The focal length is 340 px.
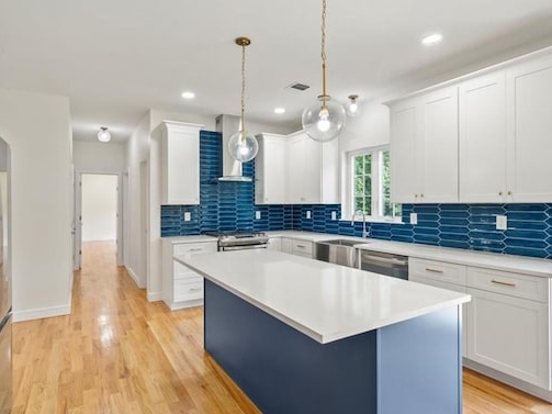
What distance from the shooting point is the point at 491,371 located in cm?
266

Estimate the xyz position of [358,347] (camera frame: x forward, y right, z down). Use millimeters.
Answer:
(1517, 359, 617)

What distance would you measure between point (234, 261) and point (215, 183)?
8.78 feet

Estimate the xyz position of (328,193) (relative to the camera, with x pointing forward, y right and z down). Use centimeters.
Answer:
(481, 73, -18)

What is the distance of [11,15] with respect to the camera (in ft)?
7.65

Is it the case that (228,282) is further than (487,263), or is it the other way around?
(487,263)

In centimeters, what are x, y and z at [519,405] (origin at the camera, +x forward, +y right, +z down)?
(230, 160, 131)

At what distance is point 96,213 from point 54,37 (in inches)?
401

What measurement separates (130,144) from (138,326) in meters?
4.11

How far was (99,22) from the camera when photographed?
95.5 inches

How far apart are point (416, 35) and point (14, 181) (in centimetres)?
435

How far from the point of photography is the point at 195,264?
8.29 feet

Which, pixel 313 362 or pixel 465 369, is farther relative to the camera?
pixel 465 369

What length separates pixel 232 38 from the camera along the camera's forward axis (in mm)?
2704

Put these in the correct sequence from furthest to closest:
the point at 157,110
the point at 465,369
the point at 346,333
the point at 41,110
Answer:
the point at 157,110
the point at 41,110
the point at 465,369
the point at 346,333

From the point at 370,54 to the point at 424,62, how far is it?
56 centimetres

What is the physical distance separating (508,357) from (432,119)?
6.67ft

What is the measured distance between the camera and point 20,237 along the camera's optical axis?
387 cm

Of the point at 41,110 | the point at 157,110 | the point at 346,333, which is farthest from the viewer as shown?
the point at 157,110

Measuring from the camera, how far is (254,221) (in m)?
5.55

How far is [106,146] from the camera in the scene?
24.7ft

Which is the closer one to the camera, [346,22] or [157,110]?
[346,22]

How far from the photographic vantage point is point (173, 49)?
288 centimetres
